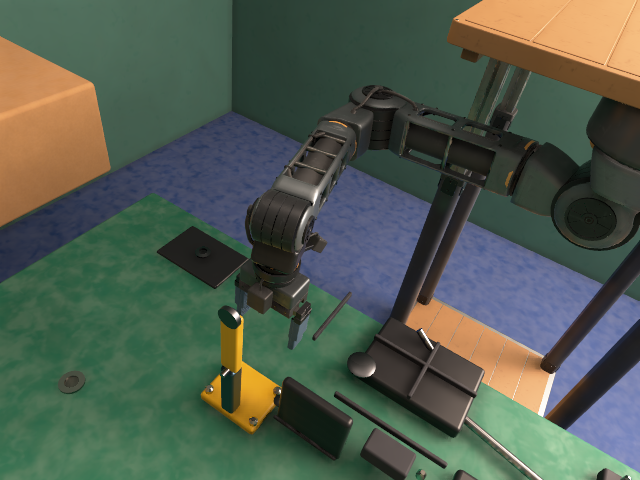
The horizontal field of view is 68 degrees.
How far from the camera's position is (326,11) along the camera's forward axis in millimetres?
2373

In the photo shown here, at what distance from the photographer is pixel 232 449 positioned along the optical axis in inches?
31.56

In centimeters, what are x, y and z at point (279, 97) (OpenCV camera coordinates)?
(-24.1, -85.0, 282.4)

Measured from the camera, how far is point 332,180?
74.2cm

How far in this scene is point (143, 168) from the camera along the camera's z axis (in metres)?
2.529

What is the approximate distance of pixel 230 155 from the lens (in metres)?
2.725

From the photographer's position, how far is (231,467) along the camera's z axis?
780 mm

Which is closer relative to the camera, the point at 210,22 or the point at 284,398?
the point at 284,398

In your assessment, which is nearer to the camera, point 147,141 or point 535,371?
point 535,371

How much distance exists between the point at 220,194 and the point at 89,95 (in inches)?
50.36

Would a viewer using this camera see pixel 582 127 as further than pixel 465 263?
No

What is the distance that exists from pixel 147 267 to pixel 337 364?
0.478 m

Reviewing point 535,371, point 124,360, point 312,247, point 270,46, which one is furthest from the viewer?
point 270,46

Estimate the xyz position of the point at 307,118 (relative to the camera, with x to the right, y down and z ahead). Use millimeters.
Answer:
(-74, -717, 2794)

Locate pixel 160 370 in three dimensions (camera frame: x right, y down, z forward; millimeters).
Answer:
(-299, 245, 889)

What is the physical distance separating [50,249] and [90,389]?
1.423 metres

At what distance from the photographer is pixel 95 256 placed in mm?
1071

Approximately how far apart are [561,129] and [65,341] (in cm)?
204.9

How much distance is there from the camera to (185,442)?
80.0cm

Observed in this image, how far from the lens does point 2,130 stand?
104.0cm

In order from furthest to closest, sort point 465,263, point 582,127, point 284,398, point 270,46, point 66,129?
point 270,46 > point 465,263 > point 582,127 > point 66,129 > point 284,398

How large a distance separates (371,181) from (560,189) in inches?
80.16

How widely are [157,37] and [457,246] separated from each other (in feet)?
5.951
